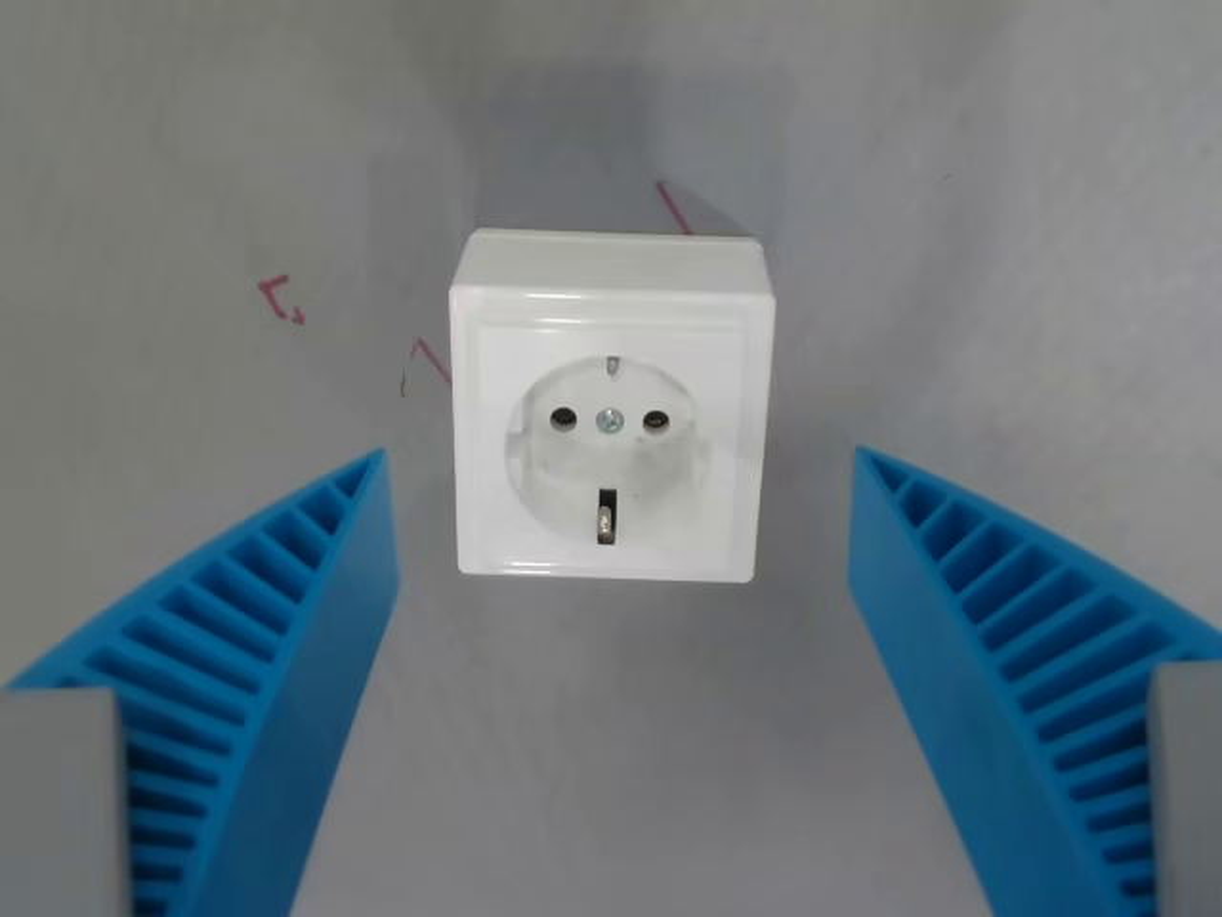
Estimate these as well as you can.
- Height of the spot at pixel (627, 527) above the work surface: 0.046 m.
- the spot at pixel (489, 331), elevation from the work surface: 0.050 m.
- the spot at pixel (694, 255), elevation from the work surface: 0.019 m.
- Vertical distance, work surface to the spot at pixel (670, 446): 0.036 m.
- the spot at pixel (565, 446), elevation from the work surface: 0.035 m.
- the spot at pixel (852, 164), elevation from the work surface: 0.000 m.
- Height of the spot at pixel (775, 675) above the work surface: 0.000 m.
